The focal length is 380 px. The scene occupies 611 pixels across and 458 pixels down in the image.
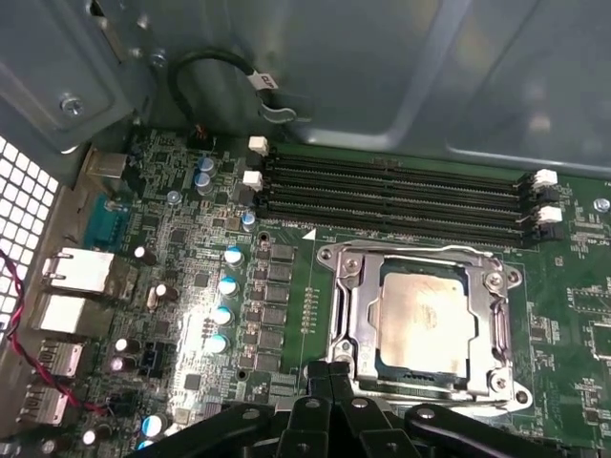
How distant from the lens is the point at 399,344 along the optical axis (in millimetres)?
169

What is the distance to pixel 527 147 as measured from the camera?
0.637ft

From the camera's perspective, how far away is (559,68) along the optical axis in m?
0.146

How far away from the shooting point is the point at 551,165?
0.205 meters

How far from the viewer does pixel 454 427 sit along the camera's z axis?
0.098 m

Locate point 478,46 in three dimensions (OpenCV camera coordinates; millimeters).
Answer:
(66, -70, 141)

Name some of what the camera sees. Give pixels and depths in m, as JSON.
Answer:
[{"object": "cpu cover", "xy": [356, 296], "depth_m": 0.178}]

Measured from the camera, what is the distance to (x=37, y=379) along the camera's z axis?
0.498 ft

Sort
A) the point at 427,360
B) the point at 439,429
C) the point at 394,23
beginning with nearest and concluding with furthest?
the point at 439,429 → the point at 394,23 → the point at 427,360

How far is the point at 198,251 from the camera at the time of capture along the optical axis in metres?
0.188

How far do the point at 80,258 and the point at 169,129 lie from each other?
89 mm

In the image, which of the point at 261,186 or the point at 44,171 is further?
the point at 261,186

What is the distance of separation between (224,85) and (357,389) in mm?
151

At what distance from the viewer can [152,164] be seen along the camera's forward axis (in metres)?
0.204

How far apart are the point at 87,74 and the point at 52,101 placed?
1.5 cm

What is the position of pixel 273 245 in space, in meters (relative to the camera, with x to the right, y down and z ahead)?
(-0.014, 0.006, 0.183)

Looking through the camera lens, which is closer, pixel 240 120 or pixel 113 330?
pixel 113 330

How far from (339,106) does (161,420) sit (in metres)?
0.163
